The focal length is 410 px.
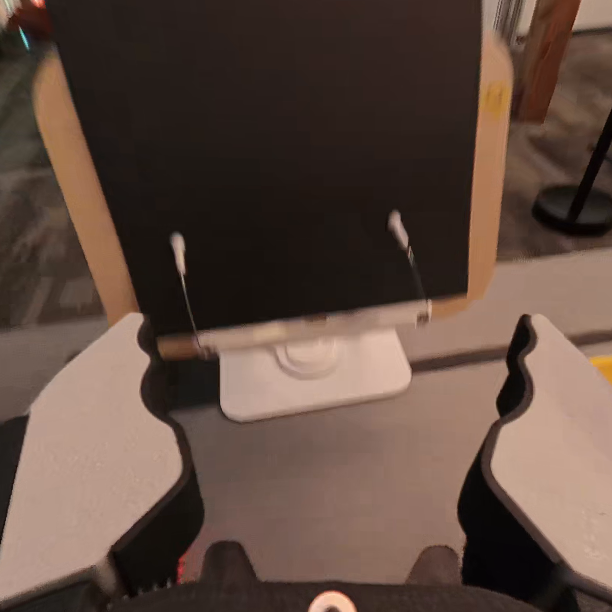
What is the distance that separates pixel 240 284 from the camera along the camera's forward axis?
34.7cm

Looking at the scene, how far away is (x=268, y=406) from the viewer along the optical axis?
0.463 m

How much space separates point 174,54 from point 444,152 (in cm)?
20.7

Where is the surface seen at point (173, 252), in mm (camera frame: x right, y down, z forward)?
(-102, -40, 334)

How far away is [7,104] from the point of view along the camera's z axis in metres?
3.672

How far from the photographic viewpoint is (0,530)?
63mm

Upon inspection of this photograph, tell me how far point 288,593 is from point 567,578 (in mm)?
39

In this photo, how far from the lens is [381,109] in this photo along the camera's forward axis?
315 mm

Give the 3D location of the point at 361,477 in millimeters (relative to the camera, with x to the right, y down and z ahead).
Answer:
(58, 174, 397)

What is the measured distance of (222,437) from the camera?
44.4cm

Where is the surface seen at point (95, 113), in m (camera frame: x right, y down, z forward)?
(-0.140, -0.128, 0.299)

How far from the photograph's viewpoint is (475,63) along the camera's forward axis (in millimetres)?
309

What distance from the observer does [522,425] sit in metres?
0.077

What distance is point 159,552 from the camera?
6.7 cm
